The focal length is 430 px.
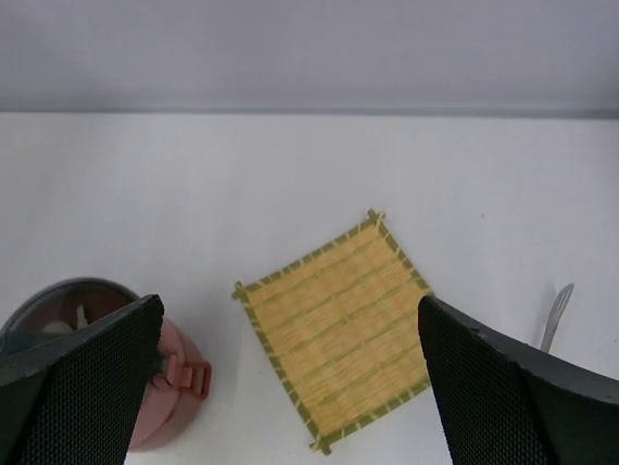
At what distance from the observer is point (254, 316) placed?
1.708ft

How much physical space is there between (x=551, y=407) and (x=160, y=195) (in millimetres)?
624

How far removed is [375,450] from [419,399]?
7.5 cm

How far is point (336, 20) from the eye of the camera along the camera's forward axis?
556 mm

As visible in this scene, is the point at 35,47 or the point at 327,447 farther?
the point at 35,47

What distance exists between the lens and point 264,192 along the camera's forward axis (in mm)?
622

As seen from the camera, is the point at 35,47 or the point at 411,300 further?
the point at 35,47

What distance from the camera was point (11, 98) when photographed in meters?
0.728

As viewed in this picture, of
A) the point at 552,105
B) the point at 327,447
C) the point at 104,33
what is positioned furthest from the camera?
the point at 552,105

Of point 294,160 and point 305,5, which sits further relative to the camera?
point 294,160

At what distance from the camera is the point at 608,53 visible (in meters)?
0.572

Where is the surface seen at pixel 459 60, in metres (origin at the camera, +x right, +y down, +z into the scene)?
(0.208, -0.238, 0.596)

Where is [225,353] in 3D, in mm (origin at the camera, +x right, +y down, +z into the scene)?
(-103, 149, 515)

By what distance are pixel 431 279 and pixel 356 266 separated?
0.314 ft

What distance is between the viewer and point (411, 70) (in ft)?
2.020

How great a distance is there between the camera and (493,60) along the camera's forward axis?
0.593 metres

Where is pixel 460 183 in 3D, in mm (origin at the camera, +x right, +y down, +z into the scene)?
(214, -70, 608)

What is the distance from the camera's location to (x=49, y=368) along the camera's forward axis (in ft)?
0.265

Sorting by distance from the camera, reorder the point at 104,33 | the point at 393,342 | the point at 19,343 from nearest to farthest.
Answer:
1. the point at 19,343
2. the point at 393,342
3. the point at 104,33

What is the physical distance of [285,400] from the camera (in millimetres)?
486

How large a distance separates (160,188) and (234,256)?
171 mm

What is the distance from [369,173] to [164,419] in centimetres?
41.7

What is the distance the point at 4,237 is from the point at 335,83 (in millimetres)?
547
